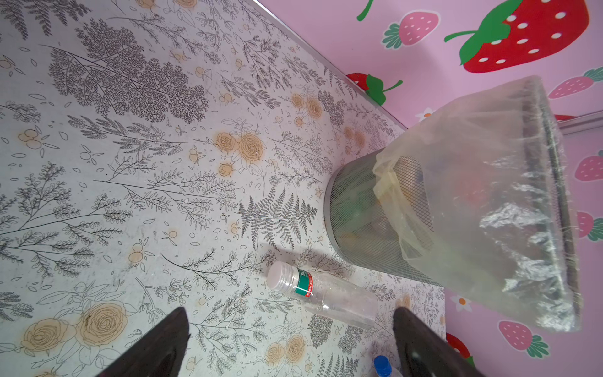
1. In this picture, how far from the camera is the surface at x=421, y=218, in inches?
9.2 inches
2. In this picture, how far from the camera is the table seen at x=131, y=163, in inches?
9.6 inches
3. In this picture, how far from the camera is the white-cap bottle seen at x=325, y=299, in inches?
12.2 inches
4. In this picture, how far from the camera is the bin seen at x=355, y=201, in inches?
13.6 inches
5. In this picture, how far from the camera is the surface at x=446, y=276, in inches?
8.9 inches
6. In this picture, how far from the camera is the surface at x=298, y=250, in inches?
14.2 inches
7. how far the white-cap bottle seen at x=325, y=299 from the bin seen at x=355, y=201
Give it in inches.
5.8 inches
